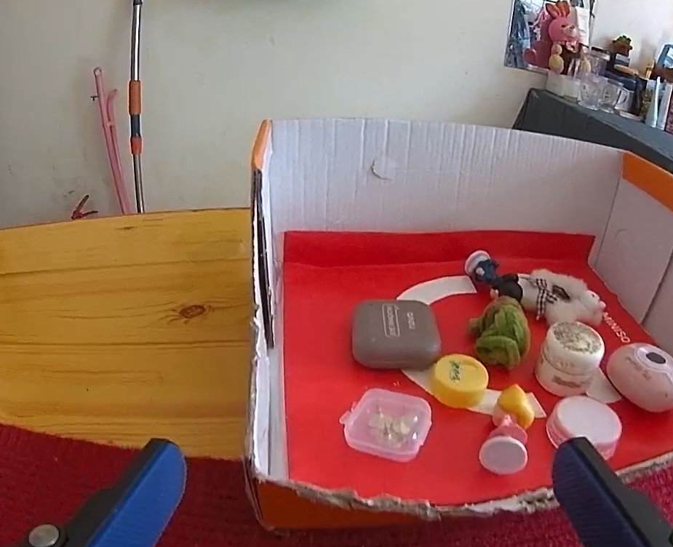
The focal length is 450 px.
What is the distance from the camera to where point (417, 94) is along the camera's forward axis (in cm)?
121.7

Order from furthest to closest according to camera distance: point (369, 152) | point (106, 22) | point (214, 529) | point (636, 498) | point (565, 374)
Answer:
point (106, 22) → point (369, 152) → point (565, 374) → point (214, 529) → point (636, 498)

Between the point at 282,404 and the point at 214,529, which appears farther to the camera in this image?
the point at 282,404

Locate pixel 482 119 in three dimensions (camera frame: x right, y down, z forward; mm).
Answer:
(437, -481, 1265)

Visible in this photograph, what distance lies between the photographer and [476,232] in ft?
1.064

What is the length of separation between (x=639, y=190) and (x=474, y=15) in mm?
1066

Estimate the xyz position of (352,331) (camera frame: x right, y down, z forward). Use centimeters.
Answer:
(0.9, 3.5, 26.5)

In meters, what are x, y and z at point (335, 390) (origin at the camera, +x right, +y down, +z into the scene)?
(-0.001, 0.060, 0.222)

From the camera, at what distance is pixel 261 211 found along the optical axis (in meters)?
0.185

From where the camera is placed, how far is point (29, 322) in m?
0.272

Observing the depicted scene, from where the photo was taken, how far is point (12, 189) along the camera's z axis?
1.231 meters

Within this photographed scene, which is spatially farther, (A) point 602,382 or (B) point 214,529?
(A) point 602,382

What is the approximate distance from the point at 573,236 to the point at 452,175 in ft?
0.397

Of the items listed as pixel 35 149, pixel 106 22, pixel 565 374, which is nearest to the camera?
pixel 565 374

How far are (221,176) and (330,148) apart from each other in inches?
43.23

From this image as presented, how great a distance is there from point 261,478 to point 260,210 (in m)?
0.107

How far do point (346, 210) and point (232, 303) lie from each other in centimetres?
10.1

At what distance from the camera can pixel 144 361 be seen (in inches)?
9.65

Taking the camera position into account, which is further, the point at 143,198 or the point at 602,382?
the point at 143,198

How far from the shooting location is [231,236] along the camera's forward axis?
37.8 cm

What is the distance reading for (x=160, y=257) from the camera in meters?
0.348

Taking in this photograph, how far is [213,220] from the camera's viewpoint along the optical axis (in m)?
0.406

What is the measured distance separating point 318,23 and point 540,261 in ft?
3.398
